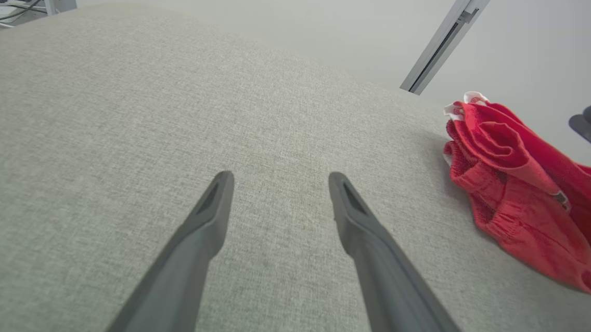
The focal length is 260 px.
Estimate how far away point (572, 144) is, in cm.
74.3
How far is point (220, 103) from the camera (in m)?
0.222
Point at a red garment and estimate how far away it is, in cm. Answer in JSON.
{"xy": [546, 199], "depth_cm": 18.2}
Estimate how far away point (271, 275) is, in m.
0.135
